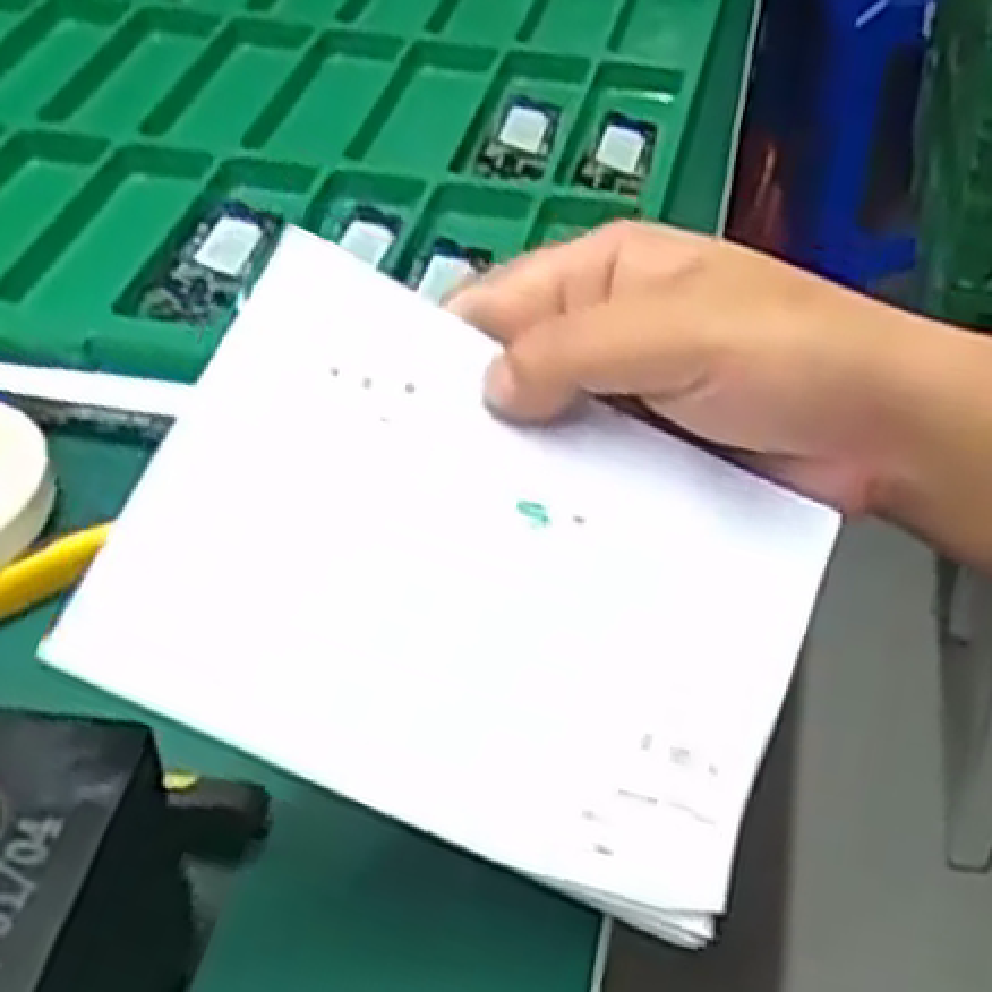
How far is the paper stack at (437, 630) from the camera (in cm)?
33.1
